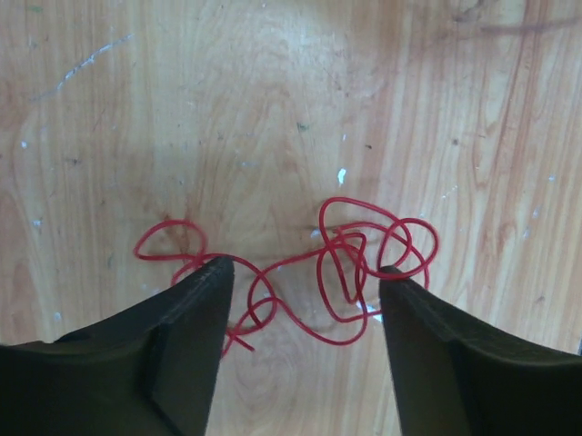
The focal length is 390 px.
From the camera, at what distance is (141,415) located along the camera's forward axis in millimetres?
75

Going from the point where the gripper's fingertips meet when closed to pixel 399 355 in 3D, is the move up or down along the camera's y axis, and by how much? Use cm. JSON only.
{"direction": "down", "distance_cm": 2.2}

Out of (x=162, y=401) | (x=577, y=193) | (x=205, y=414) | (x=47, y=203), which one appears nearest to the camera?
(x=162, y=401)

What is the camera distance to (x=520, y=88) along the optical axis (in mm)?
161

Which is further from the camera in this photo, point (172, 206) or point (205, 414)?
point (172, 206)

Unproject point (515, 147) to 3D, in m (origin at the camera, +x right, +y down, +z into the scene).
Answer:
(0.098, -0.031, 0.167)

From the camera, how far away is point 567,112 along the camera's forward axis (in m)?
0.166

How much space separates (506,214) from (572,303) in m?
0.065

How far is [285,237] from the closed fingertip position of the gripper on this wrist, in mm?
22

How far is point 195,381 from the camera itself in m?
0.112

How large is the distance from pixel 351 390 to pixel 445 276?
0.071 m

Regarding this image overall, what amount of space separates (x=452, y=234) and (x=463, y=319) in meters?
0.090

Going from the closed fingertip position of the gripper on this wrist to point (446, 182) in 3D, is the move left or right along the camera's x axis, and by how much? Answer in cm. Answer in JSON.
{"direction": "right", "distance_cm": 6.2}

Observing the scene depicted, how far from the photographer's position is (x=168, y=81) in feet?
0.481

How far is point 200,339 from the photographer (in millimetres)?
115

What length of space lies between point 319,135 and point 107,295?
10.8cm

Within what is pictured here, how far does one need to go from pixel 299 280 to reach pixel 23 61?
0.131 metres

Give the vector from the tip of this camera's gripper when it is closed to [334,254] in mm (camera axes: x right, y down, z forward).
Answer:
(13, -4, 21)

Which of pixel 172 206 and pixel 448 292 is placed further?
pixel 448 292

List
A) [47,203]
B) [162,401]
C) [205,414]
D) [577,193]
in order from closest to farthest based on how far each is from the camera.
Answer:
[162,401], [205,414], [47,203], [577,193]

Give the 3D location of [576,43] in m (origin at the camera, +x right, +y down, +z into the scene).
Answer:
(0.120, -0.074, 0.159)

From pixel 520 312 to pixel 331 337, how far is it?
96 mm

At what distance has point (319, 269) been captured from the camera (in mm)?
171

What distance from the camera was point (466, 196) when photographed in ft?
0.559

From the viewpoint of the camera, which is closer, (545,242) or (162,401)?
(162,401)

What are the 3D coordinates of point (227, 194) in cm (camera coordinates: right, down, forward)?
(-2.5, -0.9, 15.9)

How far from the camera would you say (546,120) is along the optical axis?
0.166m
